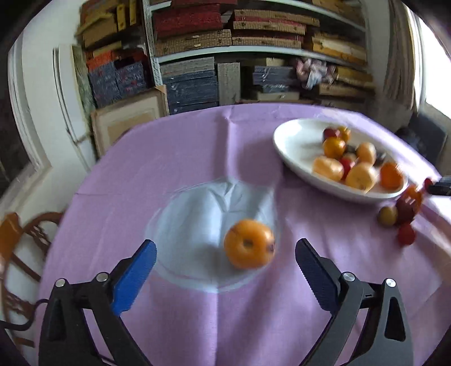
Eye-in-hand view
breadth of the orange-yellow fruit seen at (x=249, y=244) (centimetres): 4
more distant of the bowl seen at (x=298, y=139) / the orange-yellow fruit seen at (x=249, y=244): bowl
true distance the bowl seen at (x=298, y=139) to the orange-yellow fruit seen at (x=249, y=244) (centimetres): 26
